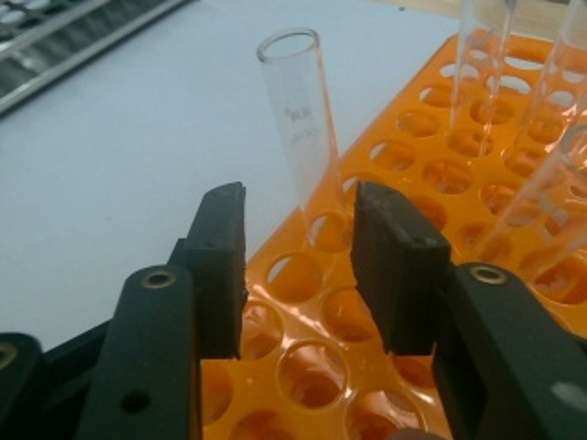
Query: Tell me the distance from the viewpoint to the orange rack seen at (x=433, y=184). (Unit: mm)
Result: approx. 155 mm
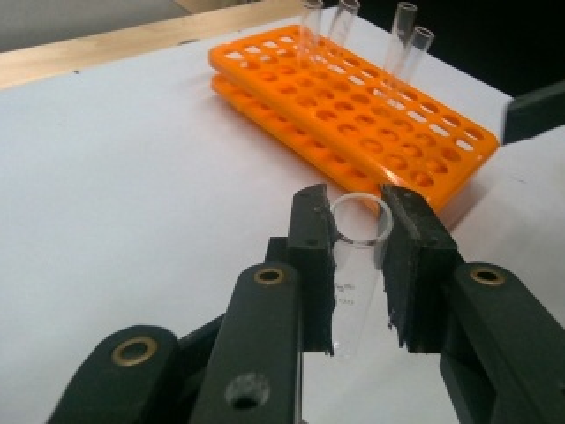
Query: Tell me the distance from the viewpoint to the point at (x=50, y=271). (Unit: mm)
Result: approx. 240 mm
